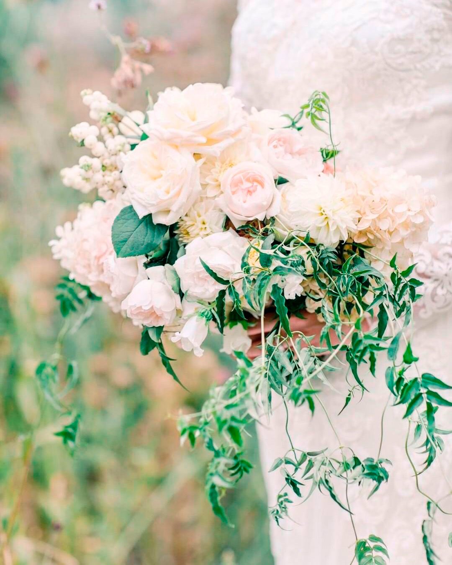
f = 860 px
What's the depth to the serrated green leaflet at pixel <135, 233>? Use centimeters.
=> 81.2 centimeters
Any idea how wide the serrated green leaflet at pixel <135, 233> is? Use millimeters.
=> 50 millimeters
